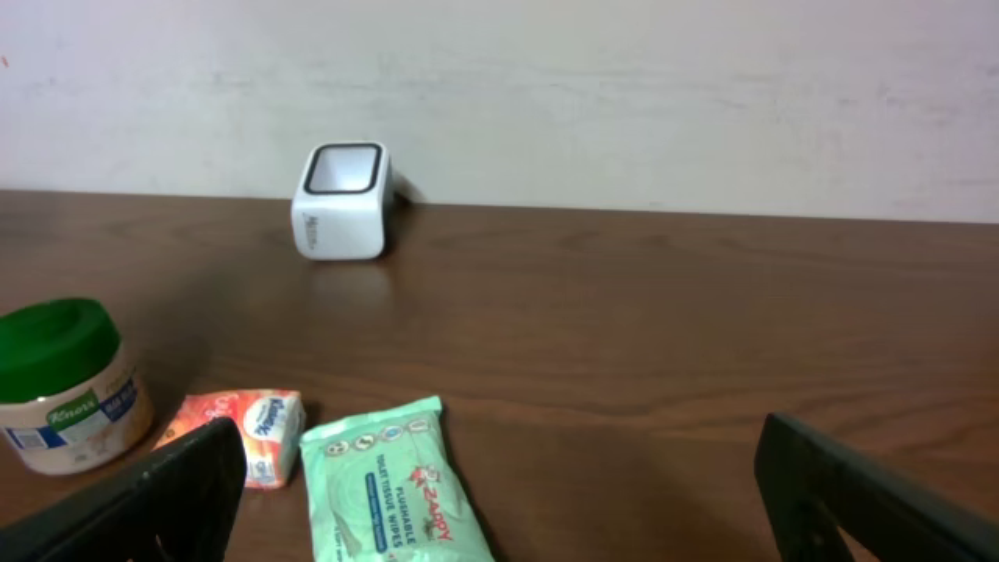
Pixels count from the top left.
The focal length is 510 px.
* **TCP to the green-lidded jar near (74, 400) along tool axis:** 14.5 centimetres
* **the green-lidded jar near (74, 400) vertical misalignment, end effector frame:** 10.0 centimetres down
